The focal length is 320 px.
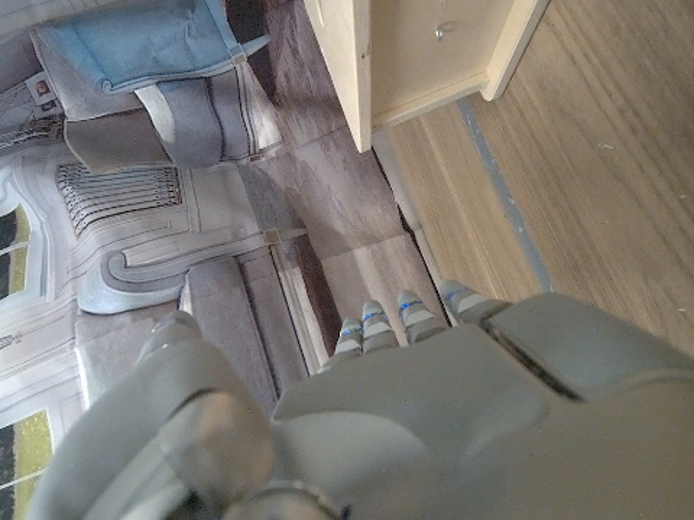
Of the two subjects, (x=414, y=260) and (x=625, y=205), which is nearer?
(x=625, y=205)

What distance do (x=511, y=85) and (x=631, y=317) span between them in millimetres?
156

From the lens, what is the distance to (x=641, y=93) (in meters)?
0.158

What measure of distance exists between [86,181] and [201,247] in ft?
0.769

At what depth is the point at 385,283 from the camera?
1.666 feet

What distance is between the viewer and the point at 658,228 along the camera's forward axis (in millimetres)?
168

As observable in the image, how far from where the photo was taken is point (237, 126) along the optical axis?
0.606 m

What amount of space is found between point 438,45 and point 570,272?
165 millimetres

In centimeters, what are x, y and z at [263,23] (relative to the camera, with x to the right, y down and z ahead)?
(-15.1, -38.5, 57.9)

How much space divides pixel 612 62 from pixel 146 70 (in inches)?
27.30

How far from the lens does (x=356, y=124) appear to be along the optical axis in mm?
226

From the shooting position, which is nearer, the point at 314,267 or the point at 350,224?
the point at 314,267

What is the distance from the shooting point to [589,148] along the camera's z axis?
0.193 meters

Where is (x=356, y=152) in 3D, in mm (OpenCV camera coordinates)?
(14, -178, 592)

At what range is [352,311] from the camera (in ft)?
1.573

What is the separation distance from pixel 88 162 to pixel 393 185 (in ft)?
1.754

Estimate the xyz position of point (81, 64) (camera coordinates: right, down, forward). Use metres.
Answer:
(-0.509, -0.344, 0.592)

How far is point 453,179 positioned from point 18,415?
0.675 meters

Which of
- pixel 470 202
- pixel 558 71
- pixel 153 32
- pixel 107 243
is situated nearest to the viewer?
pixel 558 71

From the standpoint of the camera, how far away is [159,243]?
1.537ft

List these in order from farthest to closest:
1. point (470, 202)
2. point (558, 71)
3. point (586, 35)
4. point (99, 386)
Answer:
point (99, 386)
point (470, 202)
point (558, 71)
point (586, 35)

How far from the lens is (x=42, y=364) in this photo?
1.430 ft

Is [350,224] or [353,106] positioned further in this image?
[350,224]
